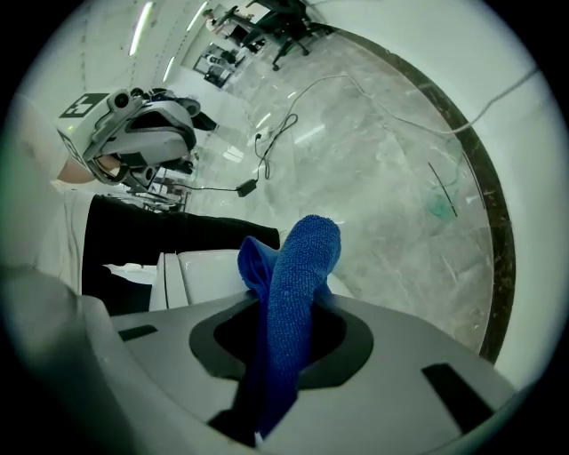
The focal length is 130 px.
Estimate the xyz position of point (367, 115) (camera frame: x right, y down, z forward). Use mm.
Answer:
(314, -420, 381)

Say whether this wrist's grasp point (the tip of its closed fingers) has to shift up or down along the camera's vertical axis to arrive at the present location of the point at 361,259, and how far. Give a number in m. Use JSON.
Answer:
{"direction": "down", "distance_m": 0.056}

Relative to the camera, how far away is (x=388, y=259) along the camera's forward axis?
318mm

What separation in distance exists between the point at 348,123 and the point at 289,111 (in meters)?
0.453

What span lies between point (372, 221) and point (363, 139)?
302 millimetres

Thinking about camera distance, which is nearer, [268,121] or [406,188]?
[406,188]

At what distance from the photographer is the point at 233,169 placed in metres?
1.074

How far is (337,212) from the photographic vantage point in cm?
44.4

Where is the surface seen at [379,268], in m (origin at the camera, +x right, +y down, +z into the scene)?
(0.270, 0.129, 0.332)

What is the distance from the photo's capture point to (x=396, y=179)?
323 mm

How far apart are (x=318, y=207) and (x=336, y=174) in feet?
0.457

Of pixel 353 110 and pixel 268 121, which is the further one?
pixel 268 121

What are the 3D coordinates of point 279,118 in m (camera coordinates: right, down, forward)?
(-0.039, -0.687, 0.738)

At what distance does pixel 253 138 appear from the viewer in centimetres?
91.1

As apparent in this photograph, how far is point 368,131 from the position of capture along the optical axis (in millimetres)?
382

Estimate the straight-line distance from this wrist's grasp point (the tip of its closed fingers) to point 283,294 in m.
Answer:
0.033

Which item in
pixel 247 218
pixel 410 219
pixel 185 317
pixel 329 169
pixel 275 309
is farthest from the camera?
pixel 247 218

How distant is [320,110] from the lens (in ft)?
1.748

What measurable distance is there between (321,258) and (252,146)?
3.473 ft

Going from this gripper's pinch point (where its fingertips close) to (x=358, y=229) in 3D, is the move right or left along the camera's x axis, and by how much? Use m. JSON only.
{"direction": "right", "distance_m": 0.236}

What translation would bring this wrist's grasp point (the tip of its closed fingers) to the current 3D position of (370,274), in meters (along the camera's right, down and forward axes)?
(0.258, 0.095, 0.240)

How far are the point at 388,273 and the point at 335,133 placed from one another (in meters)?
0.543

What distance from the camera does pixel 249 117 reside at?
41.64 inches

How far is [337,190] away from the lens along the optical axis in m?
0.452

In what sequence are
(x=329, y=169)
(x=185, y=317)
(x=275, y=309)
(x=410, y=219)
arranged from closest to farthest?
1. (x=185, y=317)
2. (x=275, y=309)
3. (x=410, y=219)
4. (x=329, y=169)

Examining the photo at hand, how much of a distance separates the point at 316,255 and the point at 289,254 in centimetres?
2.0

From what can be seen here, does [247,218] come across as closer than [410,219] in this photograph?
No
